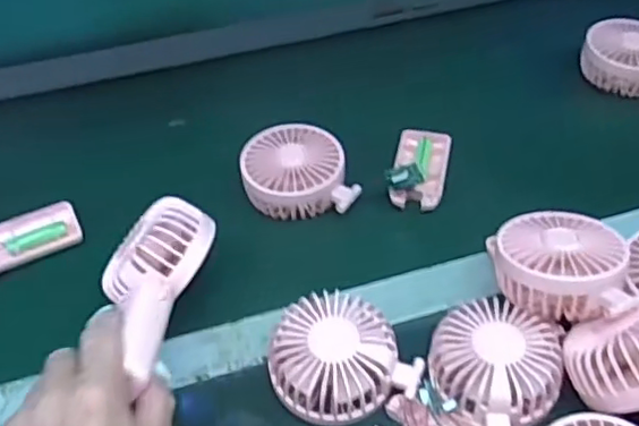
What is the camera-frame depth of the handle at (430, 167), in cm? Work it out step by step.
Opposite edges: (416, 129), (402, 209)
Real span across the line of sight ~ 7.1 cm
Apparent span = sqrt((416 - 402)**2 + (209 - 129)**2) = 81 px
Focal length ~ 700 px
Depth = focal length * real span / apparent span = 700 * 7.1 / 81 = 61.4 cm
